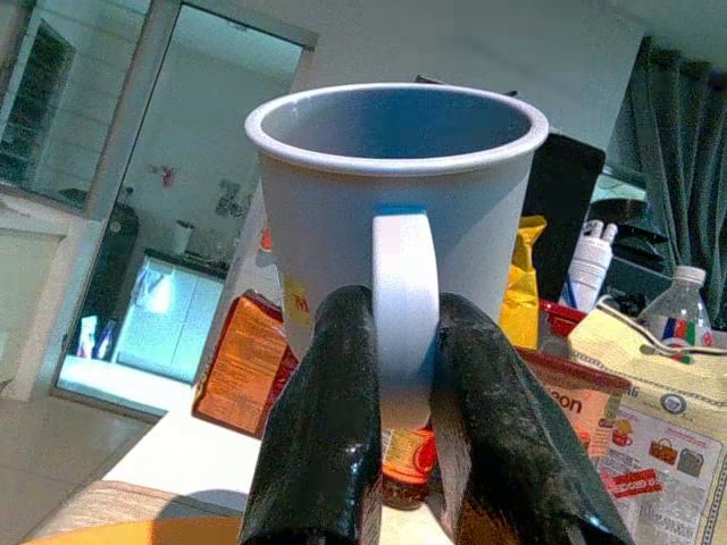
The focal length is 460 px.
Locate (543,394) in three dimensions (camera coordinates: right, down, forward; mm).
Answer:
(25, 18, 64)

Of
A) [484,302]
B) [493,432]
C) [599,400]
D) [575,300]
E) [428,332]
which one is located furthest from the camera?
[575,300]

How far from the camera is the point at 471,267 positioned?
11.9cm

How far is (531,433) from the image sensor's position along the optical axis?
0.189 feet

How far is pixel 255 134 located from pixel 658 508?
0.437 meters

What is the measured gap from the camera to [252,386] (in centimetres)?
42.8

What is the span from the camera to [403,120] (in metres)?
0.170

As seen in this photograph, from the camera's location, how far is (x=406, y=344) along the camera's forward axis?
8.2cm

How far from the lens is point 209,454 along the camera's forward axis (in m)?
0.375

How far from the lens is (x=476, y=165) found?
0.099 m

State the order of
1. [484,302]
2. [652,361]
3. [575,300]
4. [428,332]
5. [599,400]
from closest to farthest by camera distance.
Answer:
[428,332]
[484,302]
[599,400]
[652,361]
[575,300]

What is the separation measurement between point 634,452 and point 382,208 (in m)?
0.406

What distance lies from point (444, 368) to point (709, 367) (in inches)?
17.67

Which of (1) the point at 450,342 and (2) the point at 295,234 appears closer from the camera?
(1) the point at 450,342

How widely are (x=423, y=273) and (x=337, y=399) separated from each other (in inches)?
1.32

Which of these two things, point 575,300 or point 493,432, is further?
point 575,300

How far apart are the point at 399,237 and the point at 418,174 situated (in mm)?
14

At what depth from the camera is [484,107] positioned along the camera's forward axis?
0.500 ft

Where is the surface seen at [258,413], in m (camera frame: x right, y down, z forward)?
(-0.097, 0.138, 0.429)

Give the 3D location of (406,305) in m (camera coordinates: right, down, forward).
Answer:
(0.008, 0.007, 0.084)

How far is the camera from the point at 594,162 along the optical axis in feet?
2.056

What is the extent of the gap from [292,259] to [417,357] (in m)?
0.059

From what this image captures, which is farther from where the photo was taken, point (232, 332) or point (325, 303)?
point (232, 332)
